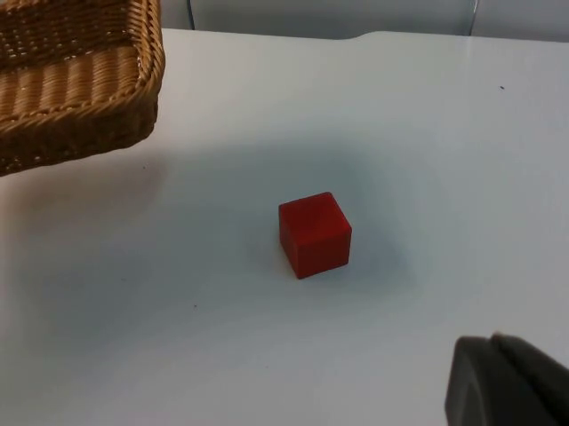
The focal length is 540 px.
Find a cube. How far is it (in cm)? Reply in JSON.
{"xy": [313, 232], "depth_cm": 44.9}
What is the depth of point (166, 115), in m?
0.638
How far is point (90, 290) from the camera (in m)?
0.477
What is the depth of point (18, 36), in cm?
51.0
